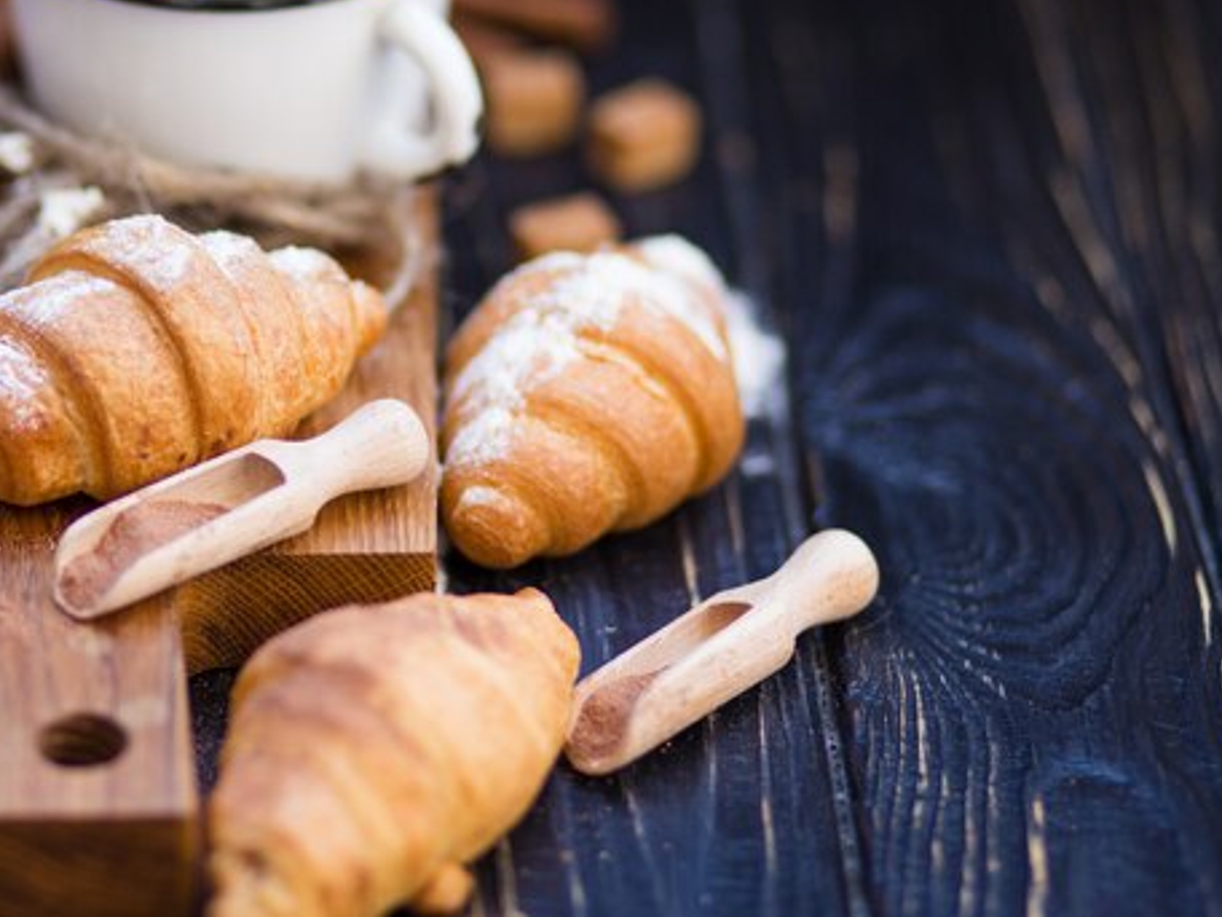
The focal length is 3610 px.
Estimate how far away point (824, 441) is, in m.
0.631
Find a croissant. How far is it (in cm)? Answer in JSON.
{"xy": [135, 365], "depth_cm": 55.8}
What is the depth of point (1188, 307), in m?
0.669
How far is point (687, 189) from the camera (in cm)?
70.2
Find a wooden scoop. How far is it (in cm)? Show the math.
Position in the image: (229, 508)
Edge pixels: (54, 585), (424, 427)
Apparent span = sqrt((424 - 54)**2 + (585 - 427)**2) = 402 px
True span ~ 6.2 cm
Depth = focal length * true span / apparent span = 3610 * 6.2 / 402 = 55.7 cm
